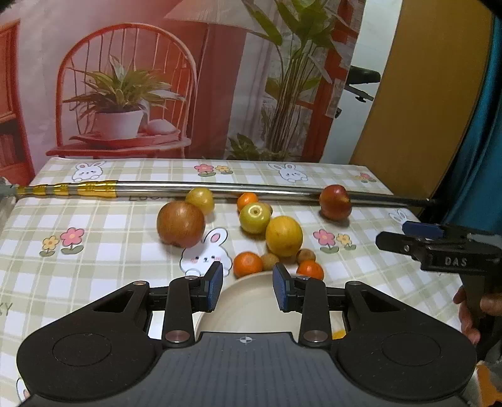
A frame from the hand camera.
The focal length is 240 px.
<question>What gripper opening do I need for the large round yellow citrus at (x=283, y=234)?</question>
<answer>5.1 centimetres</answer>
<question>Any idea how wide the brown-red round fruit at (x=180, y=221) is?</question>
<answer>6.4 centimetres</answer>
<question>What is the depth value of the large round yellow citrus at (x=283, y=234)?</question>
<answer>30.8 centimetres</answer>
